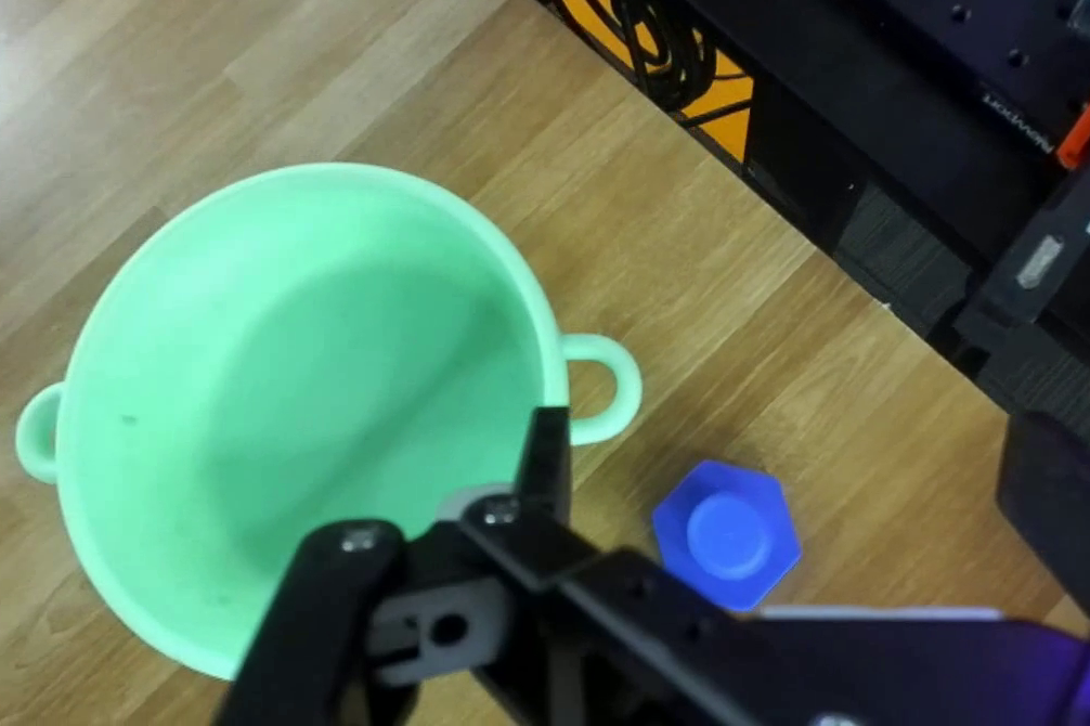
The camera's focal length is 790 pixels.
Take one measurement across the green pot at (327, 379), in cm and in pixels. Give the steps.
Real size ≈ 16.1 cm
Edges: (67, 533), (516, 249)
Apparent size = √((516 − 67)² + (533 − 249)²) = 531 px
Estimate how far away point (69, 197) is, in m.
0.319
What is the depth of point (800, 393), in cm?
27.8
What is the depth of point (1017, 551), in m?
0.260
